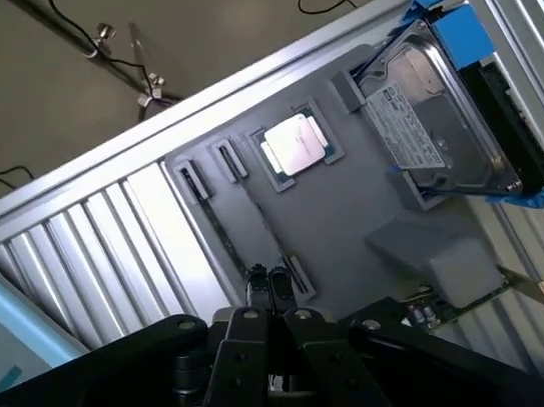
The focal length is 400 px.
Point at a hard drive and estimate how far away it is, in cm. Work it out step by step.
Pixel: (451, 127)
Endpoints: (398, 36), (491, 193)
Apparent size = √((491 - 398)² + (193 - 36)²) = 182 px
Real size ≈ 9.8 cm
Depth = focal length · real size / apparent size = 400 · 9.8 / 182 = 21.5 cm
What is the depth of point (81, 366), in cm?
8.3
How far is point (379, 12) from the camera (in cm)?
34.2
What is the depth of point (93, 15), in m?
1.222
